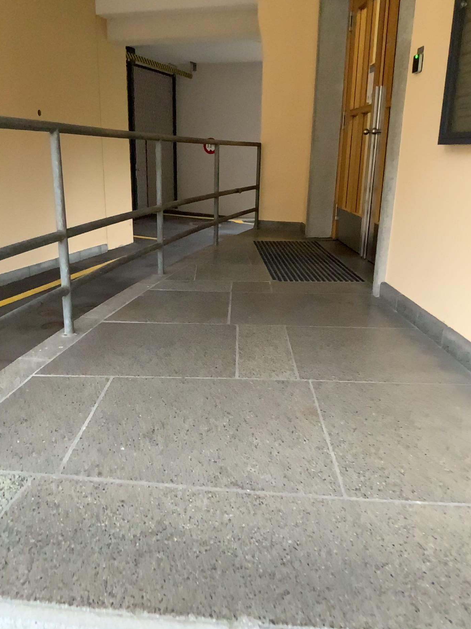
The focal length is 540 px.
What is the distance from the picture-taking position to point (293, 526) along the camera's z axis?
1264 millimetres

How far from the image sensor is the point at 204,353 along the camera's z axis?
232 cm

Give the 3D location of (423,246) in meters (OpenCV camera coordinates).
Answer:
(0.96, -0.35, 2.75)

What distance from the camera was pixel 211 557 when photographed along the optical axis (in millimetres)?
1165

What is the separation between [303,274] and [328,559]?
281 cm

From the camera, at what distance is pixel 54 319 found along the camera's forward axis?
87.7 inches

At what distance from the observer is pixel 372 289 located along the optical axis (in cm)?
338

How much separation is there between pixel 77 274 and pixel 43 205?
16.2 inches

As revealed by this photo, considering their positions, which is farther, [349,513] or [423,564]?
[349,513]

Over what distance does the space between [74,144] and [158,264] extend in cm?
122

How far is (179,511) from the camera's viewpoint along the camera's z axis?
1.31m

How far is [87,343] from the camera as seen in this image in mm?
2406

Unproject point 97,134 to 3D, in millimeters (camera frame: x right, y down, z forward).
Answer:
(-685, -894, 2670)

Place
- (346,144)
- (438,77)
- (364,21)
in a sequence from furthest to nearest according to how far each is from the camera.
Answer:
1. (346,144)
2. (364,21)
3. (438,77)

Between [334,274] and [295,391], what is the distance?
80.3 inches

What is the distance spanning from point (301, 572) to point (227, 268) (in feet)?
9.77

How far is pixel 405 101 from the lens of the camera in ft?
9.79

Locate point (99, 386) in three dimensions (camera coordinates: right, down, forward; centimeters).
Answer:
(-49, 26, 198)

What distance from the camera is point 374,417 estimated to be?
1.79m

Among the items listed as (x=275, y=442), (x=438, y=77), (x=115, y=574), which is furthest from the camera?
(x=438, y=77)

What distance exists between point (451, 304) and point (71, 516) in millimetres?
1863

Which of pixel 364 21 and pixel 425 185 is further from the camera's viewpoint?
pixel 364 21

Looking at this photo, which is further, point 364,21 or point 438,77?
point 364,21
